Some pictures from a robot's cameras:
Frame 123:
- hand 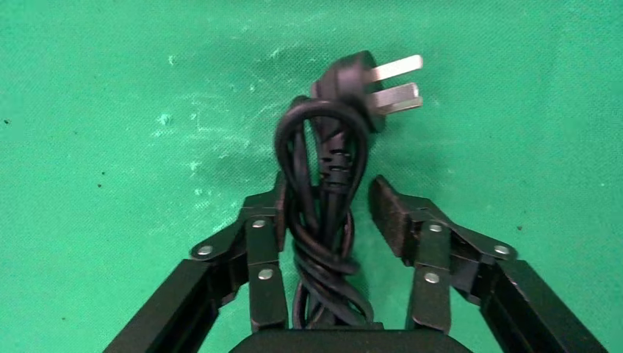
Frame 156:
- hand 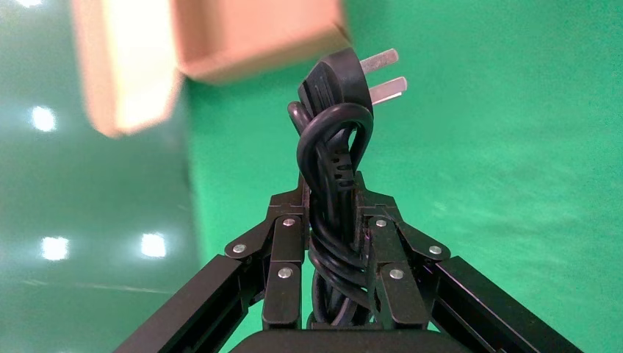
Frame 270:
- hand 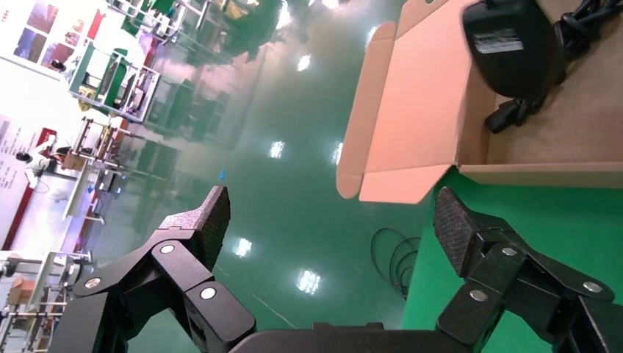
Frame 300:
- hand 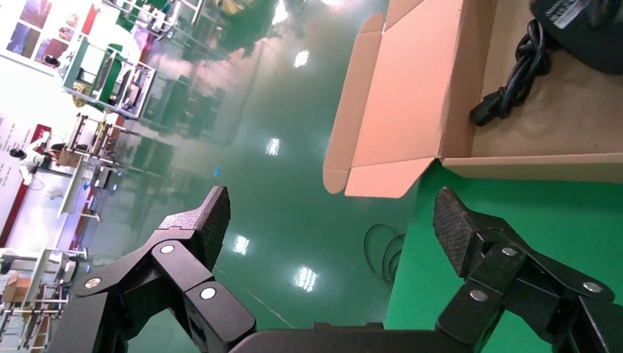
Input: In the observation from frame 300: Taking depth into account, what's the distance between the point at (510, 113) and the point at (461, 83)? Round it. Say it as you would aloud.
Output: Six centimetres.
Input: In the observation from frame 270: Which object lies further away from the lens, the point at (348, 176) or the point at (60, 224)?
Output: The point at (60, 224).
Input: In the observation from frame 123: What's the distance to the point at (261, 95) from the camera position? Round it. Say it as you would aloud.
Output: Sixteen centimetres.
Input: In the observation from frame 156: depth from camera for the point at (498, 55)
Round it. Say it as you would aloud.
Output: Thirty centimetres.
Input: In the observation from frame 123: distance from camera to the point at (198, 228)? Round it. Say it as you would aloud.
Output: Eighteen centimetres.
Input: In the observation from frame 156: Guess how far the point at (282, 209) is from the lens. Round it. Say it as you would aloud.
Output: Thirteen centimetres.
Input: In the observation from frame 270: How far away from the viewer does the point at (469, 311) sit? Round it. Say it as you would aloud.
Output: Eight centimetres.
